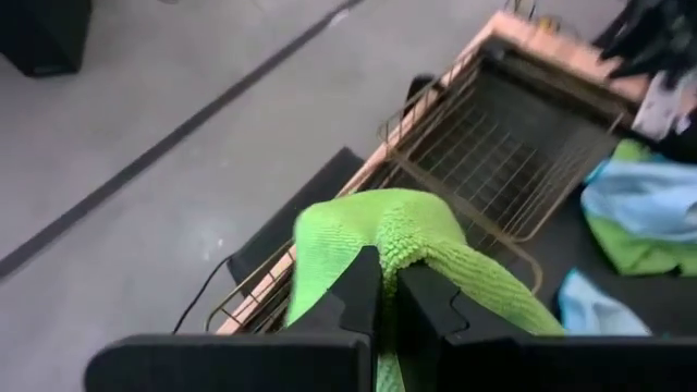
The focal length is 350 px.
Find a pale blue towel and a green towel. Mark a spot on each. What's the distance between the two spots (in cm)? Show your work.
Pale blue towel: pixel (639, 194), depth ≈ 47.3 cm
Green towel: pixel (643, 256), depth ≈ 48.3 cm
Difference across the image ≈ 8.7 cm
Depth difference = 48.3 - 47.3 = 1.0 cm
Total distance = √(difference across the image² + depth difference²) = √(8.7² + 1.0²) = 8.8 cm
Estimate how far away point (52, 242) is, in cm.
138.4
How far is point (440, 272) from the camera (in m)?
0.09
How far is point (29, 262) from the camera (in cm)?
134.6
